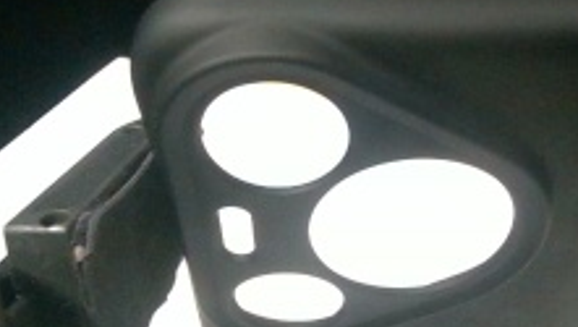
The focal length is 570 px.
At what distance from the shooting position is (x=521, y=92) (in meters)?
0.066

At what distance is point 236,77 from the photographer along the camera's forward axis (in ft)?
0.216

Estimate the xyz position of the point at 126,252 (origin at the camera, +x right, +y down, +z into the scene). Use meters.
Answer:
(-0.021, 0.012, 0.080)

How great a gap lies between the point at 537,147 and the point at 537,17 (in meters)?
0.017

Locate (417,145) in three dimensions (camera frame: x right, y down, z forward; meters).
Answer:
(0.016, -0.002, 0.070)

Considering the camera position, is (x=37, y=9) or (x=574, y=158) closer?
(x=574, y=158)

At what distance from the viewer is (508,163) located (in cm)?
7.0

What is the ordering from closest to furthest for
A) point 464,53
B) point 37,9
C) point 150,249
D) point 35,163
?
point 464,53 < point 150,249 < point 35,163 < point 37,9

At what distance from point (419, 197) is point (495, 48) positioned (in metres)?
0.023

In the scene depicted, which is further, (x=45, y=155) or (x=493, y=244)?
(x=45, y=155)

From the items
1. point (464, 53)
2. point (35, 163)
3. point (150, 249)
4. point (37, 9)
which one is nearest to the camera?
point (464, 53)

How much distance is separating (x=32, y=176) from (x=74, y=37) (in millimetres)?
878

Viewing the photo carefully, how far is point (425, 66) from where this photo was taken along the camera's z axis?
0.212 ft

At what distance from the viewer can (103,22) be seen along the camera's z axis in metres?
1.383

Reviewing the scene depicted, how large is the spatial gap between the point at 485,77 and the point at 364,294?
40 mm

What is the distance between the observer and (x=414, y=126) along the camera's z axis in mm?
68

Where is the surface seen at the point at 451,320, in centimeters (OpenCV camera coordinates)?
(2.6, 2.5, 9.1)

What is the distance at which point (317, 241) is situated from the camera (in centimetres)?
8.3

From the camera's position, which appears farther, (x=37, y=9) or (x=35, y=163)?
(x=37, y=9)

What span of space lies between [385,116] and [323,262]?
0.028 m

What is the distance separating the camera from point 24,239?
7.0 cm

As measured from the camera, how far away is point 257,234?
8.2cm

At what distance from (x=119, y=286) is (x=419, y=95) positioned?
0.046 m
